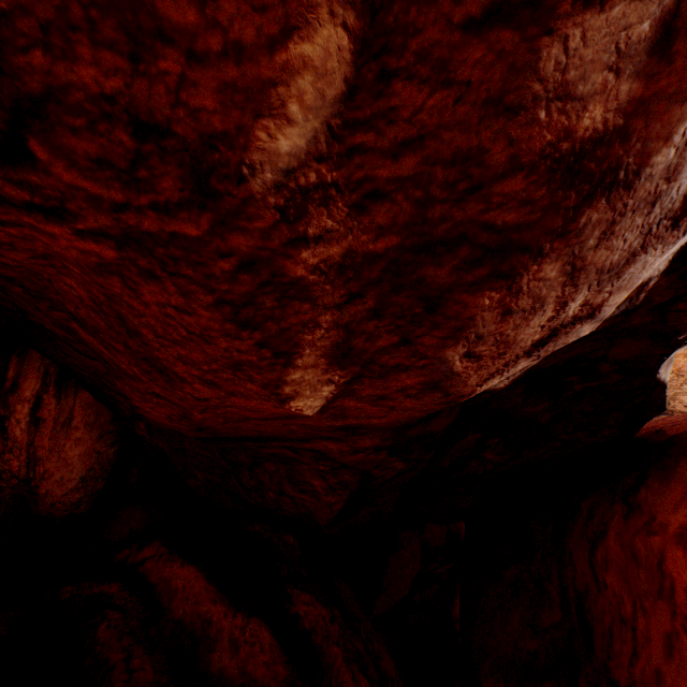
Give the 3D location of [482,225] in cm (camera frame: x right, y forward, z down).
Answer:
(91, 226, -77)

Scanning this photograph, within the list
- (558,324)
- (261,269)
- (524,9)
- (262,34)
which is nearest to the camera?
(262,34)

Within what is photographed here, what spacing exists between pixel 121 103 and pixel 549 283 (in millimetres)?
2955

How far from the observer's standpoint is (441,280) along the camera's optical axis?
2512mm

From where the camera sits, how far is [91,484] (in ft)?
20.8

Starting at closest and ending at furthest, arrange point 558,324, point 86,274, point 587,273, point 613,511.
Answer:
point 86,274, point 587,273, point 558,324, point 613,511

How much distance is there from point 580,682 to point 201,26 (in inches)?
317

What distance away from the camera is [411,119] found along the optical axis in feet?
5.85

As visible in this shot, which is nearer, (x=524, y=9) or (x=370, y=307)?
(x=524, y=9)

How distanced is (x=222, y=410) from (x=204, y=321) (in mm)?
1256

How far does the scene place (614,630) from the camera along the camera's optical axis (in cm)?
467

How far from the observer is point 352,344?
2.76 m

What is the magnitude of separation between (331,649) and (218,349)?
188 inches

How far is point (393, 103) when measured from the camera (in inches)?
67.5

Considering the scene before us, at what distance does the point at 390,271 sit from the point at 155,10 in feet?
5.52

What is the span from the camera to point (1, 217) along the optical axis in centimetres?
217

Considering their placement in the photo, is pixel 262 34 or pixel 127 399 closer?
pixel 262 34

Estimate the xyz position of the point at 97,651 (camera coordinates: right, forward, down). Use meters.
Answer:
(-2.98, 4.16, 3.72)

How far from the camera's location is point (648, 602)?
4277mm

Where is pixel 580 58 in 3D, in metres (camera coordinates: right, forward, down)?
(1.16, 1.68, -1.39)

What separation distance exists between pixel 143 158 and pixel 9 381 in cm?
614

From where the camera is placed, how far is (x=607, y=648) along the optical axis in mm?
4723

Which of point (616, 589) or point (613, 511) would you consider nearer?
point (616, 589)
